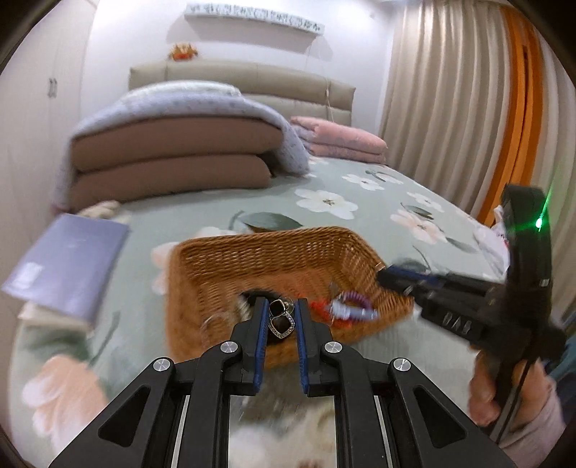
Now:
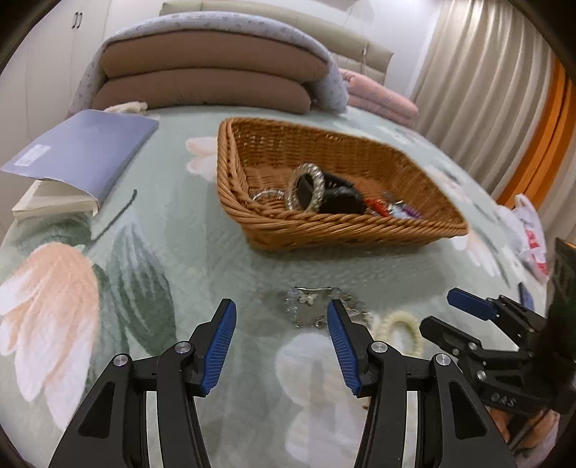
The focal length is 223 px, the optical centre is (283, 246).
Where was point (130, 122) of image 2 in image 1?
[103, 231]
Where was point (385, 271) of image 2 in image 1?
hidden
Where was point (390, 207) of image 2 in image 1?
[332, 304]
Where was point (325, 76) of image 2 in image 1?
[282, 143]
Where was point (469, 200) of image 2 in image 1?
[442, 236]
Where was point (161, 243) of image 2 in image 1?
[143, 363]
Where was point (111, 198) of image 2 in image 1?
[99, 319]
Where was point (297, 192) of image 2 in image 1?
[236, 317]
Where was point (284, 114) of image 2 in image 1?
[246, 193]
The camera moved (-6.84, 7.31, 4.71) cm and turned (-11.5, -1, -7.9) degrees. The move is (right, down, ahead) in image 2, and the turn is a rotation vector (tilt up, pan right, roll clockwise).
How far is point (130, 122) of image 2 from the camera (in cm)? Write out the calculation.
Same point in image 1: (103, 231)
Lens distortion: too large to triangulate
Depth ≈ 27.3 cm
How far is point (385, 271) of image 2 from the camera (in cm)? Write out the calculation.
Same point in image 1: hidden, so can't triangulate
Depth ≈ 20.8 cm
